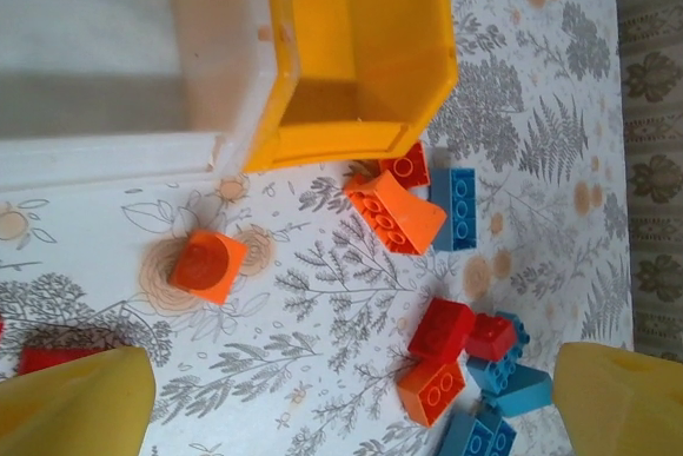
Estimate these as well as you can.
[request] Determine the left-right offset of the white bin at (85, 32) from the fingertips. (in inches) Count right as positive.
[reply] -4.9
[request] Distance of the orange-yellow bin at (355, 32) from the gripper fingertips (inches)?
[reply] 10.3
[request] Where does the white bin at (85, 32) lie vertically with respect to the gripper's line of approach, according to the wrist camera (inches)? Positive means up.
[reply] 1.9
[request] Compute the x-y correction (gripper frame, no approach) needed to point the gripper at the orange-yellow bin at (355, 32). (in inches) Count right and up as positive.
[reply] [0.1, 1.5]
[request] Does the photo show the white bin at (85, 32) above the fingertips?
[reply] yes
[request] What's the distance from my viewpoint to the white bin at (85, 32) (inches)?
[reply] 8.3
